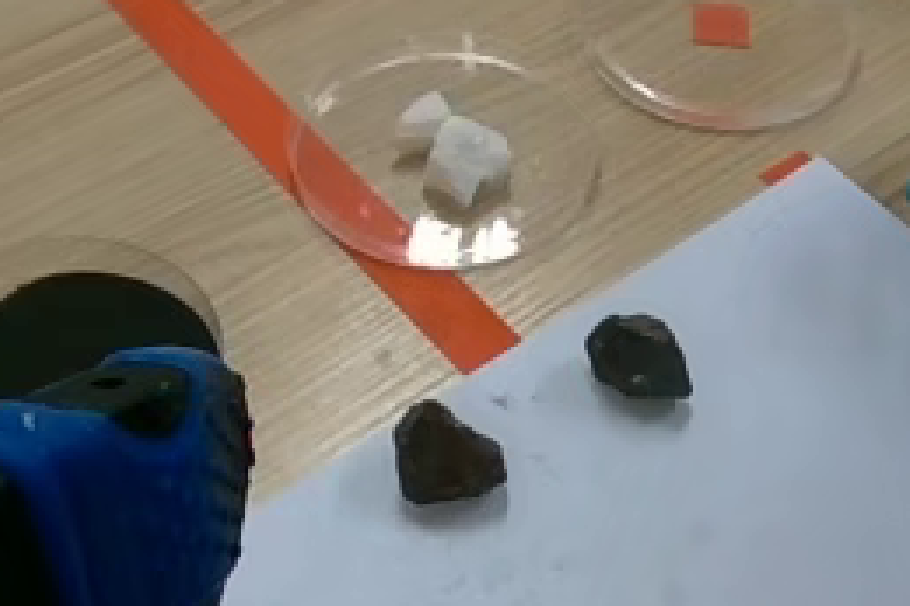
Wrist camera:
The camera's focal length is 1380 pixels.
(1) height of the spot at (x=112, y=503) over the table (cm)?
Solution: 20.9 cm
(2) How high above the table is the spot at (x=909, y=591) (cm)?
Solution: 0.0 cm
